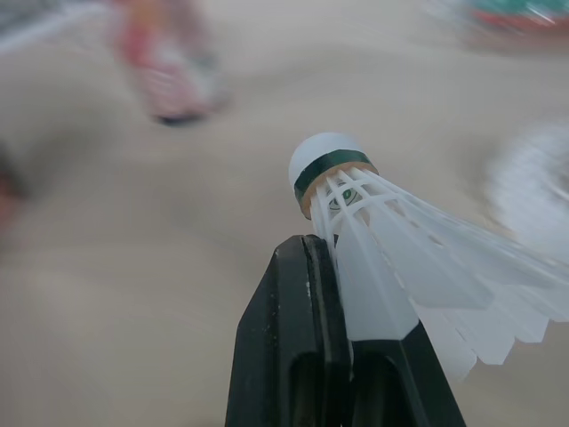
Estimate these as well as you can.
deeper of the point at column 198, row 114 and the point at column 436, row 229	the point at column 198, row 114
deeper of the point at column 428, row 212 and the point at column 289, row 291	the point at column 428, row 212
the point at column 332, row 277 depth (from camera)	2.7 in
